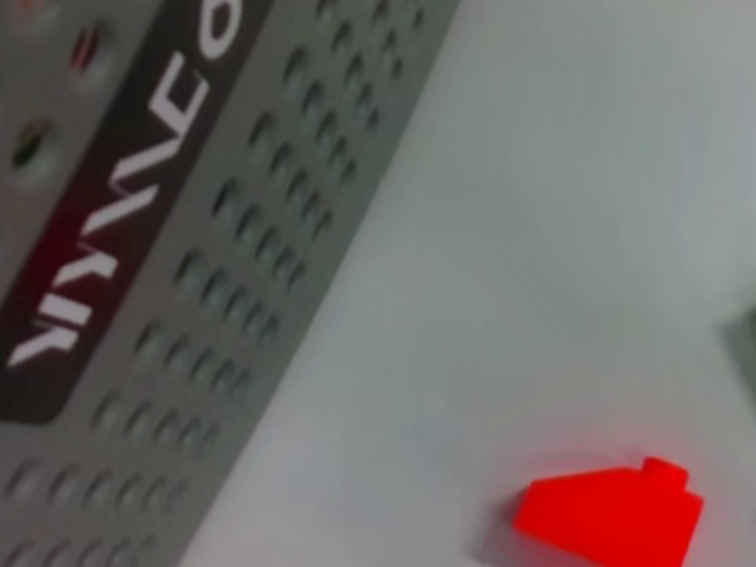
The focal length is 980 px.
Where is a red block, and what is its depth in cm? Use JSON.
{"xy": [627, 520], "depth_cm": 18.5}
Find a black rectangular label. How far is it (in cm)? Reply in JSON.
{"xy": [55, 316], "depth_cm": 10.3}
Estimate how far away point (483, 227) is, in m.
0.211
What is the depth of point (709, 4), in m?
0.219
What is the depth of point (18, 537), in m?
0.120
